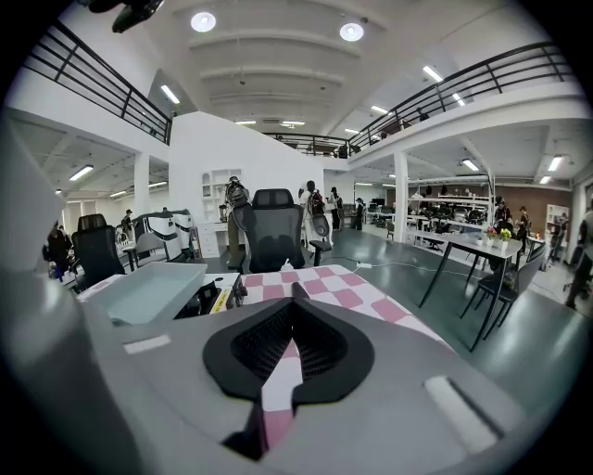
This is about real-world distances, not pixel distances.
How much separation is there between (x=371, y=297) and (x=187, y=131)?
476.2cm

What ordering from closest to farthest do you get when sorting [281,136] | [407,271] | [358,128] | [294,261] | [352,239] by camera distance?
[294,261] → [407,271] → [352,239] → [281,136] → [358,128]

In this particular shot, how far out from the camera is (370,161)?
13.186ft

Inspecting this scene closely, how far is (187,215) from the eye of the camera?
283.3 centimetres

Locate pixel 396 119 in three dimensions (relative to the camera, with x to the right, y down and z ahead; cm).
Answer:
(284.0, -318.3, 275.2)

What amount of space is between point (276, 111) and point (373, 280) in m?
8.142

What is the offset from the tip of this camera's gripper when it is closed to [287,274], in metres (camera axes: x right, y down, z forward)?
(-0.020, 0.109, 0.435)

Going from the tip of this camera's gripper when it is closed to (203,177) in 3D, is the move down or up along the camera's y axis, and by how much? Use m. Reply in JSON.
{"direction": "up", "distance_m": 1.407}

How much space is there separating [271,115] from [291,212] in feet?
25.260

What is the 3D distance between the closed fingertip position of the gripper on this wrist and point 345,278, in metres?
0.426

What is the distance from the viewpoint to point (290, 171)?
10.888 feet

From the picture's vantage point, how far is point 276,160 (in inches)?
126.15

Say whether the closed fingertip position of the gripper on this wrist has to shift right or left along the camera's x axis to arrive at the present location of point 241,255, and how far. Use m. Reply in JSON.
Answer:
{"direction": "left", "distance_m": 0.362}

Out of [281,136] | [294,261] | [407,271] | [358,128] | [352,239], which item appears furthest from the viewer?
[358,128]

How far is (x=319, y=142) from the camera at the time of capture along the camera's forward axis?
16.815 feet

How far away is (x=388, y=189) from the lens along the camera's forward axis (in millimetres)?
6068

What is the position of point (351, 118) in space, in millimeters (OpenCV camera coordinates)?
(2880, -5783, 5621)

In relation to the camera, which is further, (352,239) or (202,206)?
(352,239)

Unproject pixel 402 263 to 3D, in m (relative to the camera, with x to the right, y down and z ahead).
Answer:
(1.976, 0.564, 2.167)

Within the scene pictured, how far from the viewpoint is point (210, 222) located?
9.568ft

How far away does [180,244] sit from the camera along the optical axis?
8.095 feet

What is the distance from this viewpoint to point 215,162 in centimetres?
294.2

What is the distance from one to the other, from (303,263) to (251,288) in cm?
88.4

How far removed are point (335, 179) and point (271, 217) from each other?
566.4cm

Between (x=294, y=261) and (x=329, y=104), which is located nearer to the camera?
(x=294, y=261)

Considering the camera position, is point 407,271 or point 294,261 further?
point 407,271

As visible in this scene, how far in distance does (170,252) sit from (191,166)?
2.217m
